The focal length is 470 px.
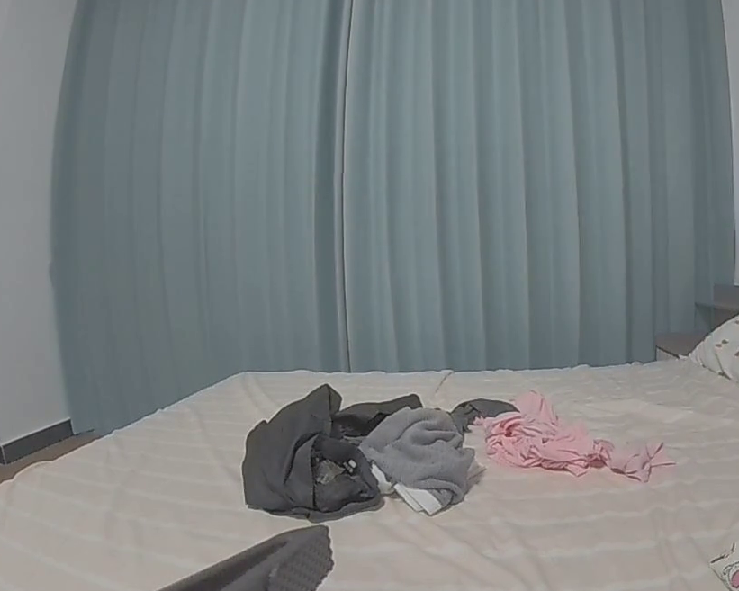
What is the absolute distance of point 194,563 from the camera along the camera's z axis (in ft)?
1.918

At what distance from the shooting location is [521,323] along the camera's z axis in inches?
71.45

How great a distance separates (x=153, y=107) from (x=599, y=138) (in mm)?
2044

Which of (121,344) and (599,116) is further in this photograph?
(121,344)

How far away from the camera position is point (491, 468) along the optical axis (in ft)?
2.568

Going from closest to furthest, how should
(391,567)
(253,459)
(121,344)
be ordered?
(391,567)
(253,459)
(121,344)

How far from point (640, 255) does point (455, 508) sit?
152.2 cm

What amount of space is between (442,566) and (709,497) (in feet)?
1.326

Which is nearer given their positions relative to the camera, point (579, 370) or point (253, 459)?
point (253, 459)

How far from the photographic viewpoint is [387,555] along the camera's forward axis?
1.841ft

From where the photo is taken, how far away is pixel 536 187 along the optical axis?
1.772 meters

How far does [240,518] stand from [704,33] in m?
2.352

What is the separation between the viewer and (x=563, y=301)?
1767 mm

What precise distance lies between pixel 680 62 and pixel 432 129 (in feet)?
3.725

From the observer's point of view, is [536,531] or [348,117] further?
[348,117]

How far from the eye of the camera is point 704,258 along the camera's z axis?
1.640 m

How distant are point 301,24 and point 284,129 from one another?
1.582ft

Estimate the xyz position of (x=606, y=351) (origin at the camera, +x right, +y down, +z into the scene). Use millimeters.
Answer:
(956, 235, 1743)

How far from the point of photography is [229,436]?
1073mm

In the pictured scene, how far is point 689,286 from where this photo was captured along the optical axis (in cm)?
166.8

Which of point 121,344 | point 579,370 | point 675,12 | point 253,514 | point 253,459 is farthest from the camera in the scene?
point 121,344

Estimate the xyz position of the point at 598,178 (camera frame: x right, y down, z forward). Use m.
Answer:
(0.897, -0.490, 1.705)

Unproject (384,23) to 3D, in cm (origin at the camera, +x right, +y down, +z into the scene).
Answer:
(0.1, -115.9, 189.5)
